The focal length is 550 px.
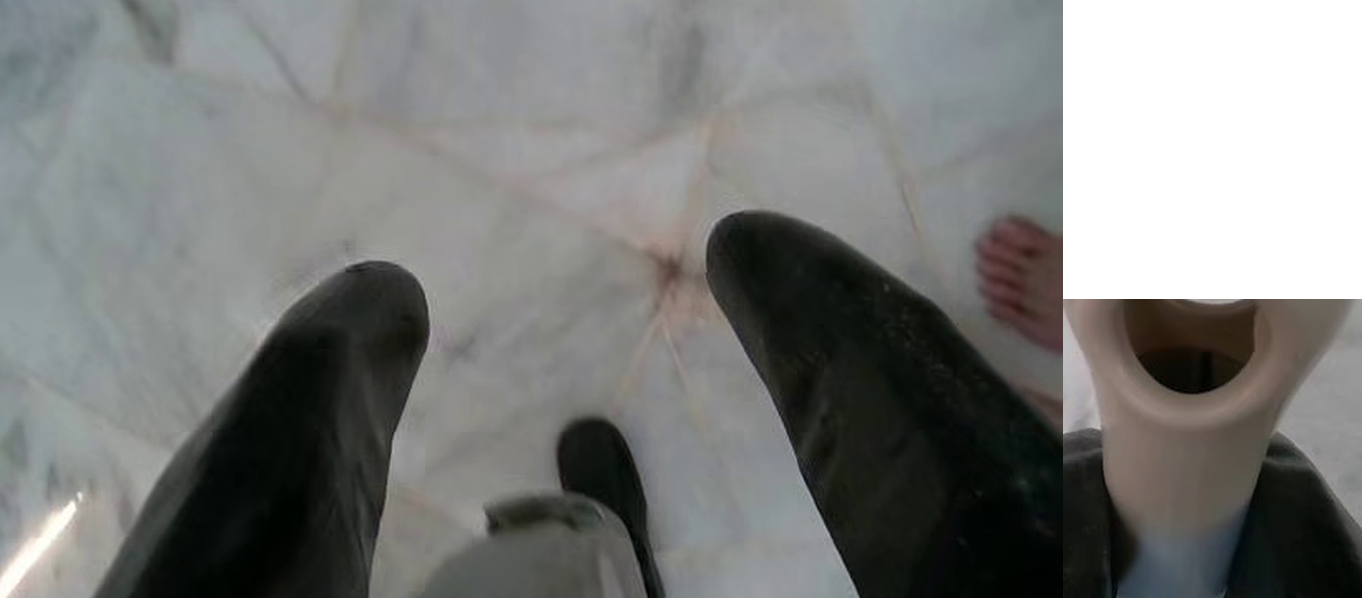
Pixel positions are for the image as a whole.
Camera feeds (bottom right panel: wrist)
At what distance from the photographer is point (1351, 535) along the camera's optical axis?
0.07 metres

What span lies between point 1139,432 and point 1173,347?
0.043 ft

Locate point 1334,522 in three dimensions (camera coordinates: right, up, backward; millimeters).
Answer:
(15, -9, -72)

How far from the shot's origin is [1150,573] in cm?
7.9

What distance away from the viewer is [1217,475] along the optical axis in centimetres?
6.6

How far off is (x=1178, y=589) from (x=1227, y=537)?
0.51 inches

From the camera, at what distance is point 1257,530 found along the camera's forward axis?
7.5cm

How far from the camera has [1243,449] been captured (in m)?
0.07

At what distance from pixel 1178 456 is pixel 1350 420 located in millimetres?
648

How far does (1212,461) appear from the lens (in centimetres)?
6.5

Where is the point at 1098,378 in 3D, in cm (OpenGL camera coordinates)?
(-1.3, 0.8, -6.0)

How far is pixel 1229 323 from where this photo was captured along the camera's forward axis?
0.07m

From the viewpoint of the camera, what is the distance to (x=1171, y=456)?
0.207ft

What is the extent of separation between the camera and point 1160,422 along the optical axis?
6.0 centimetres

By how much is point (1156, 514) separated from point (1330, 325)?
0.03 meters

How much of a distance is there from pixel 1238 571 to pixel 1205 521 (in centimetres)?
1.3

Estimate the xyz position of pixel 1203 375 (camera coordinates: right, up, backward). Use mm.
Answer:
(-1, 9, -69)
